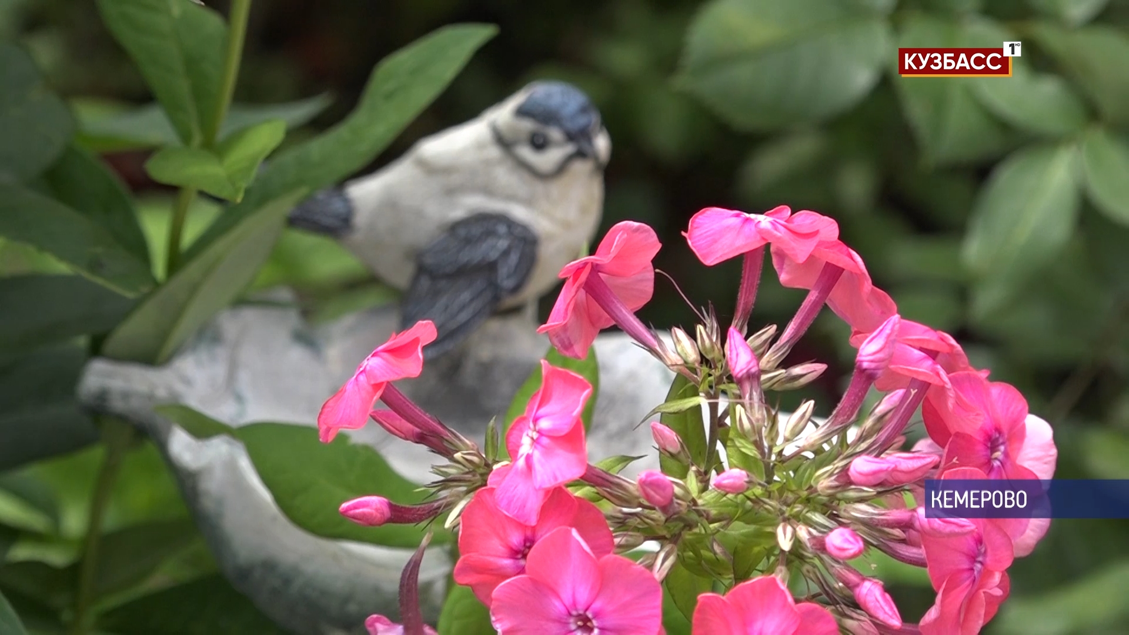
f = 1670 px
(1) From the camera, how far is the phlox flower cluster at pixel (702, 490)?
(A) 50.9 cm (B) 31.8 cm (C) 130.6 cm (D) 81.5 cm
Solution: (B) 31.8 cm
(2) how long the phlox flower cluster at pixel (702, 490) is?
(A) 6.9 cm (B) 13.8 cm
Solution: (B) 13.8 cm
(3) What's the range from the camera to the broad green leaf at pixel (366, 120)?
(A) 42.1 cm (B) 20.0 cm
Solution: (A) 42.1 cm
